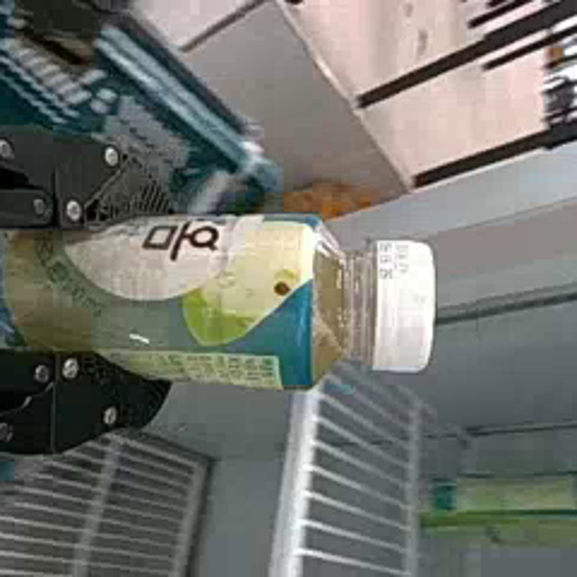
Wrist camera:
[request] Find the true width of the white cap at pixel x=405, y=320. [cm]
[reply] 1.7 cm.
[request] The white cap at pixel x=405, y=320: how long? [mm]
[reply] 38 mm.
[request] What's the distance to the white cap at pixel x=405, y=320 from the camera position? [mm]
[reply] 147 mm.
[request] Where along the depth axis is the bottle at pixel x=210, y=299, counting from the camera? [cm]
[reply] 14.4 cm.
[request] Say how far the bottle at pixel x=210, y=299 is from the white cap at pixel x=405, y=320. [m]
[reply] 0.054 m.
